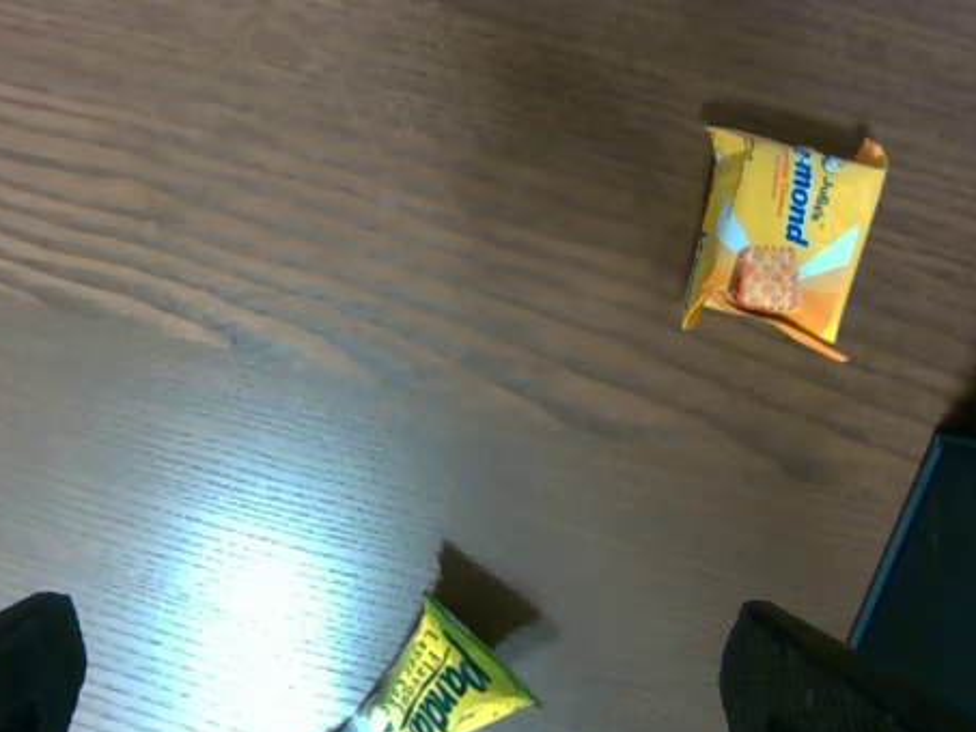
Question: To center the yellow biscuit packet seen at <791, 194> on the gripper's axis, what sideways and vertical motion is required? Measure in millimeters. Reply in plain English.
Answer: 132 mm right and 28 mm up in the gripper's own frame.

